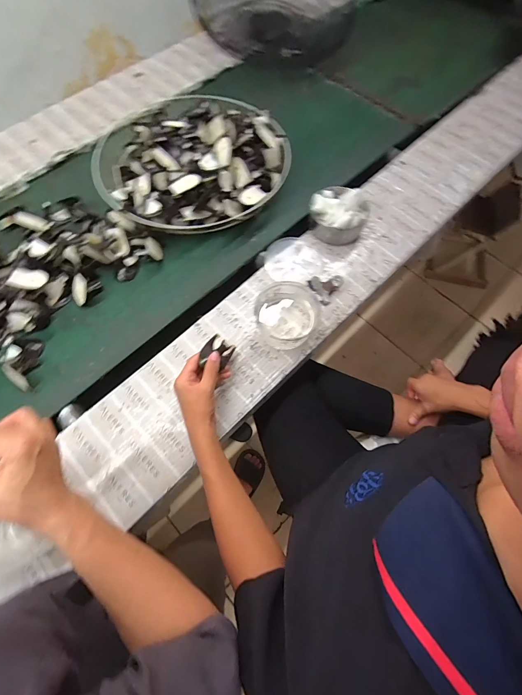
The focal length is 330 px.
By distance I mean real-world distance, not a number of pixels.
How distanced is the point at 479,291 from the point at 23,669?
213.6 centimetres

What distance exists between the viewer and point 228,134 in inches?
28.43

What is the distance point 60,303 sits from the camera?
0.674 m

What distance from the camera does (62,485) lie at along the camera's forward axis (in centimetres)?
33.2

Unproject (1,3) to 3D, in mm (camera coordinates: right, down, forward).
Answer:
(-1126, -1490, 1372)

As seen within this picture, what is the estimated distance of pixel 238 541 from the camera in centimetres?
42.7

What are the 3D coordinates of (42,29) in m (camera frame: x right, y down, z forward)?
(-1.018, -1.482, 1.480)

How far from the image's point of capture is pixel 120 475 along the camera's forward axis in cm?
53.3

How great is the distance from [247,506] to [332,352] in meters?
1.146

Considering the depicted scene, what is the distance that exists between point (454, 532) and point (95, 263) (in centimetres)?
72.7

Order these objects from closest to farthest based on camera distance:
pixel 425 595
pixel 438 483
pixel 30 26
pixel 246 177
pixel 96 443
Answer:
1. pixel 425 595
2. pixel 438 483
3. pixel 96 443
4. pixel 246 177
5. pixel 30 26

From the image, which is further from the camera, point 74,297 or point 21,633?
point 74,297

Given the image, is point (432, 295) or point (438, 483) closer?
point (438, 483)

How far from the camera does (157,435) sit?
21.91 inches

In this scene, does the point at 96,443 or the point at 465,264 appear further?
the point at 465,264

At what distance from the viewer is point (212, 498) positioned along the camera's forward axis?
0.456m

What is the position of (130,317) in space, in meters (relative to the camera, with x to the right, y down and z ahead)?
(-0.266, -0.061, 0.661)

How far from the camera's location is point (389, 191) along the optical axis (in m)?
0.790

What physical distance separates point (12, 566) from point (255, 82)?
4.027ft

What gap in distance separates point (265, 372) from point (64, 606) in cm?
40.7

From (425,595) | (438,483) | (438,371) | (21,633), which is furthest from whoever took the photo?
(438,371)

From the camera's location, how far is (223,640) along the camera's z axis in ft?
1.034

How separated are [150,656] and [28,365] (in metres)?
0.504
